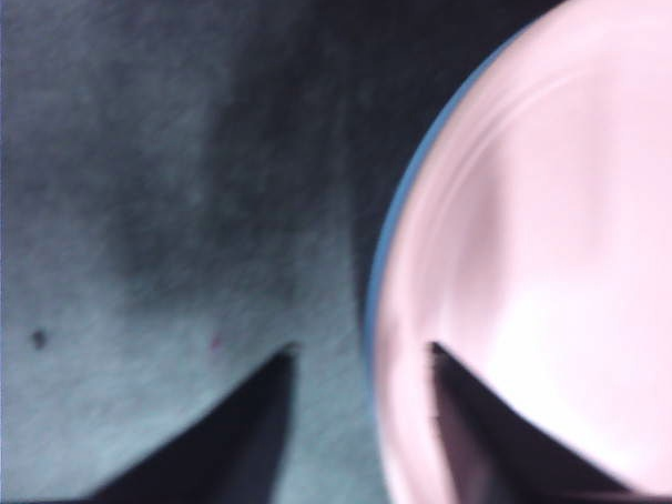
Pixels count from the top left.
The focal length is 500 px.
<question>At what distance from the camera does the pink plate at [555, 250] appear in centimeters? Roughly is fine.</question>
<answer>16</answer>
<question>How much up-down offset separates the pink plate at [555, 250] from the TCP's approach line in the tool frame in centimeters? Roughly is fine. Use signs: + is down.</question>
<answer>-1</answer>
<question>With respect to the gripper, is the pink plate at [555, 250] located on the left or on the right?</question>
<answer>right</answer>
